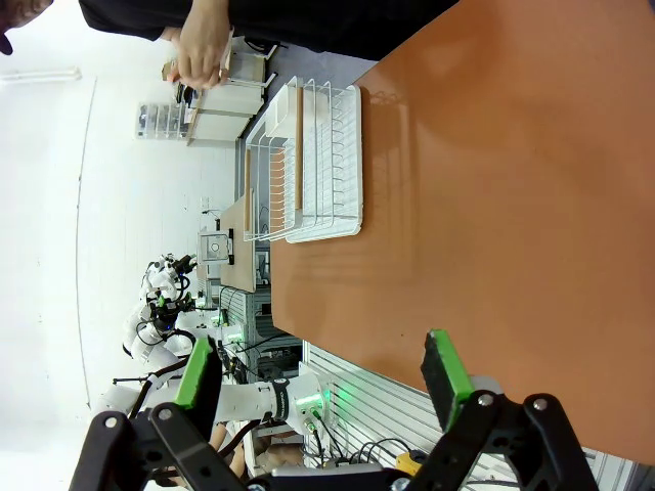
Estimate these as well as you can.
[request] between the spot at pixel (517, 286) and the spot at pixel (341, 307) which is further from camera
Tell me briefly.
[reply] The spot at pixel (341, 307) is farther.
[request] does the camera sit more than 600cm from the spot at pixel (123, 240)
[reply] no
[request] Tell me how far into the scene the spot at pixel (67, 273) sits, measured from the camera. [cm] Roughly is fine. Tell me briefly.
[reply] 296cm.
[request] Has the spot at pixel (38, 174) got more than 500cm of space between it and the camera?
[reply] no
